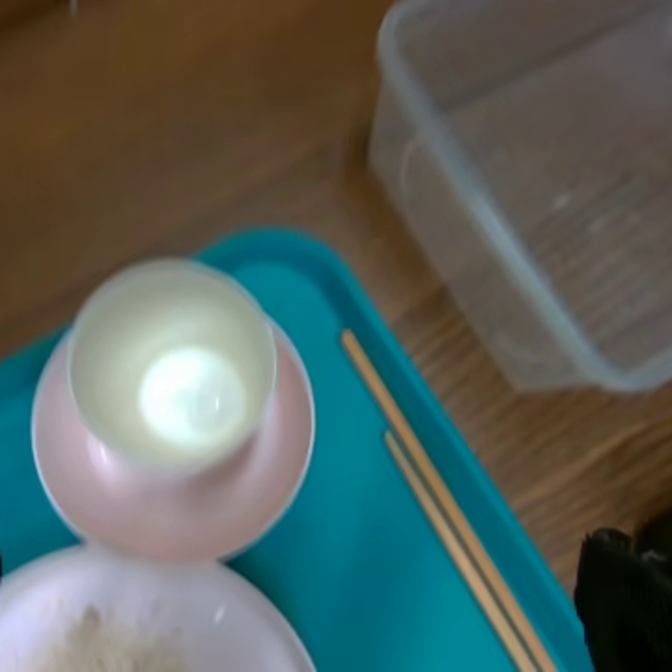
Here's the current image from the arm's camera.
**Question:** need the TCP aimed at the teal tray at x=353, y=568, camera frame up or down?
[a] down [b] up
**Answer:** a

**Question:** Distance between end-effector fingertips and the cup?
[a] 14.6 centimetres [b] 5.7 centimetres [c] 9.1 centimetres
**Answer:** a

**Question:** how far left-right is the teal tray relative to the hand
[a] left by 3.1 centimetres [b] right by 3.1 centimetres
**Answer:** b

